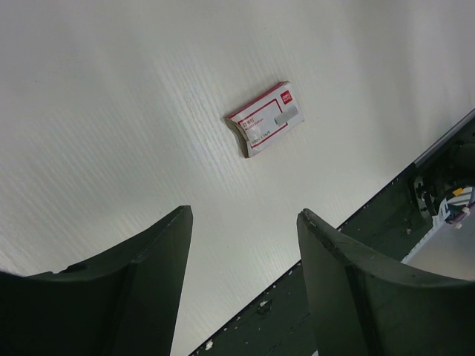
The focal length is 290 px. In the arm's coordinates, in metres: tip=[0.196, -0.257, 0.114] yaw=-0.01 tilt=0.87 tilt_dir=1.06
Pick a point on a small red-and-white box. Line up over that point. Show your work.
Small red-and-white box: pixel (272, 113)
Where the gripper would land: (183, 187)
Gap right in the image ≈ 0.077 m
Gap up in the image ≈ 0.061 m
Image right, in the arm's axes = (cos(yaw), sin(yaw)) = (cos(-0.01), sin(-0.01)) = (1.000, -0.010)
Image up, in the arm's axes = (-sin(yaw), cos(yaw)) = (0.010, 1.000)
Move = gap right · image right + gap up · image up = 0.077 · (1.000, -0.010) + 0.061 · (0.010, 1.000) = (0.078, 0.060) m
Target = tip + move = (0.196, -0.257) + (0.078, 0.060) = (0.274, -0.197) m
Length of the move = √(0.078² + 0.060²) = 0.098 m
Lined up before moving (within 0.02 m)? 0.098 ≥ 0.02, so no
